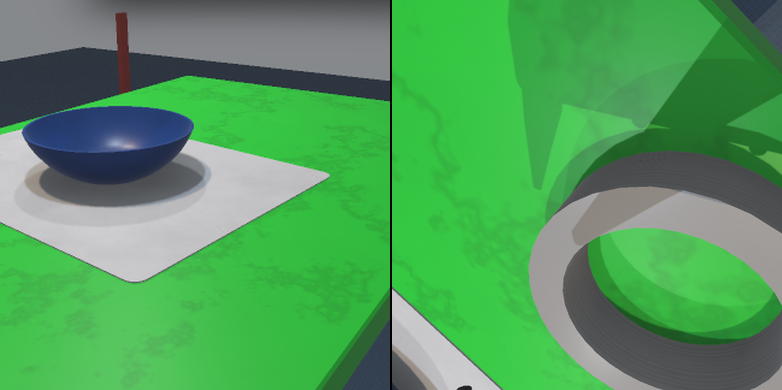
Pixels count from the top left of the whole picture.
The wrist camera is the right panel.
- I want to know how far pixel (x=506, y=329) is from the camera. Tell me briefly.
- Pixel (x=506, y=329) sits 21.8 centimeters from the camera.
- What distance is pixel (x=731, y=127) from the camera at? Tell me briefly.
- The distance from the camera to pixel (x=731, y=127) is 11.6 centimeters.
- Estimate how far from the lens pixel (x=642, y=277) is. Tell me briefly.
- By my estimate, pixel (x=642, y=277) is 16.0 centimeters from the camera.
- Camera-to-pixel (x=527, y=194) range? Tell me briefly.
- The depth of pixel (x=527, y=194) is 16.2 centimeters.
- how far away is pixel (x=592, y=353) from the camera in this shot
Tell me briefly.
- In camera coordinates, pixel (x=592, y=353) has a depth of 15.8 centimeters.
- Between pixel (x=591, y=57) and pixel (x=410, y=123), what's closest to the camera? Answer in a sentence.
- Out of pixel (x=591, y=57) and pixel (x=410, y=123), closest to the camera is pixel (x=591, y=57).
